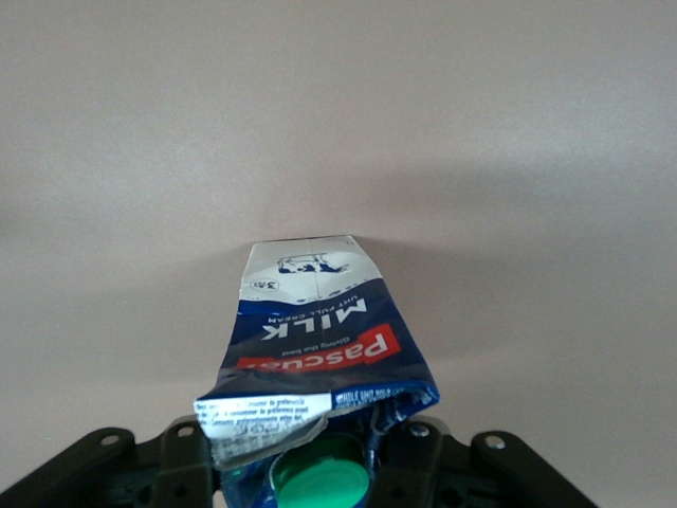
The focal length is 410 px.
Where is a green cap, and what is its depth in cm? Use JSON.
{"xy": [323, 473], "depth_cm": 11.8}
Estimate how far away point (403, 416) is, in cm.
11.6
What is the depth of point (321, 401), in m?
0.108
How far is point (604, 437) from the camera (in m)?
0.344
